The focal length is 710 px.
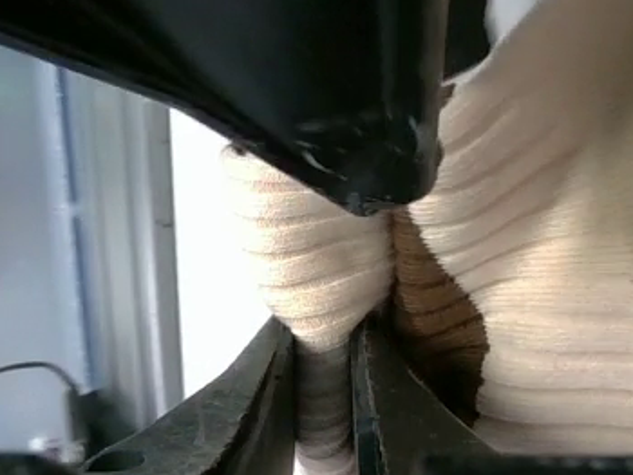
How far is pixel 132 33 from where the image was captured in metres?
0.067

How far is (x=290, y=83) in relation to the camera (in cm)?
6.7

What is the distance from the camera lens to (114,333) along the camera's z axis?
0.298 m

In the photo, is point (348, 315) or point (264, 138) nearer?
point (264, 138)

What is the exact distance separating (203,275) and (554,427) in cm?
13.7

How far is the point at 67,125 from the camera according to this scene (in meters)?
0.290

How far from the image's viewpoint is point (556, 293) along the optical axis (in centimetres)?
11.2

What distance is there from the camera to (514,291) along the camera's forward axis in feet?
0.382

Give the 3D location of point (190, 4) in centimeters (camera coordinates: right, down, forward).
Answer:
(-1.1, -2.0, 6.2)

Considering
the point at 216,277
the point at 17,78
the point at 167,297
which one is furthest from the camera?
the point at 17,78

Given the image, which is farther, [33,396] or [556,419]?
[33,396]

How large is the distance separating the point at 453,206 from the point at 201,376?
15.5 cm

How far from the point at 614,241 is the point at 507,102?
2.7 cm

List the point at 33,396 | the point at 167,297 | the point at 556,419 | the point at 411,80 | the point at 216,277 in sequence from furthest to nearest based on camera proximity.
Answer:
1. the point at 33,396
2. the point at 167,297
3. the point at 216,277
4. the point at 556,419
5. the point at 411,80

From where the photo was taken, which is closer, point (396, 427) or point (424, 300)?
point (396, 427)

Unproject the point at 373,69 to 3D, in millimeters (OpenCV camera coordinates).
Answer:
(5, -15, 62)

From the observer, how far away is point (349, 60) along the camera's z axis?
0.062 m

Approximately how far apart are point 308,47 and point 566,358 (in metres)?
0.074

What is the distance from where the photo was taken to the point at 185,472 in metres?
0.071

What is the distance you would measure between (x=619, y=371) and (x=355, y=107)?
69mm

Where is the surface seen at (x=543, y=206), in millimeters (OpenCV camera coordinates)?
(36, -5, 112)

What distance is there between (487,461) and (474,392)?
98 millimetres

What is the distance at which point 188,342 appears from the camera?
24.9 centimetres
